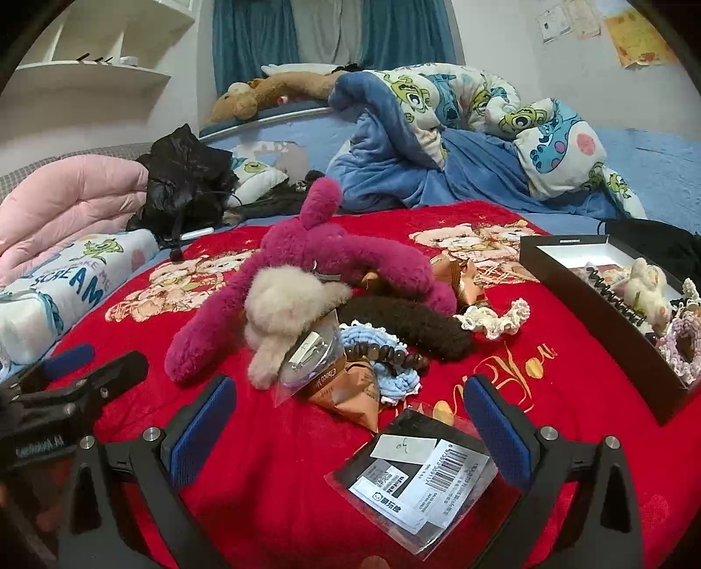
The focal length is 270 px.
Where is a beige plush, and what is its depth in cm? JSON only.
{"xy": [285, 307], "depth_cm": 18.5}
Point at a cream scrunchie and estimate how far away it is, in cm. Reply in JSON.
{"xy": [495, 315], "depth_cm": 18.5}
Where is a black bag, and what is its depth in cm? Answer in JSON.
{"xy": [189, 175], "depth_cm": 86.8}
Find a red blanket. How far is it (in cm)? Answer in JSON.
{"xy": [548, 385], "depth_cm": 14.6}
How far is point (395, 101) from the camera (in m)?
0.670
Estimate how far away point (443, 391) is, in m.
0.167
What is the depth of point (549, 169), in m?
0.620
